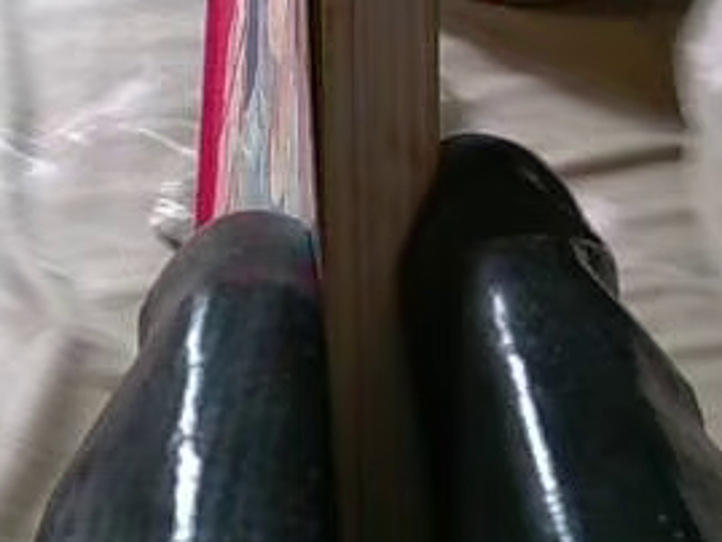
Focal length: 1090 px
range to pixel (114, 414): 66 mm
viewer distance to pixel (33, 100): 604 mm
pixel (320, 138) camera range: 77 mm
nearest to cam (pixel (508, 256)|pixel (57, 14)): pixel (508, 256)
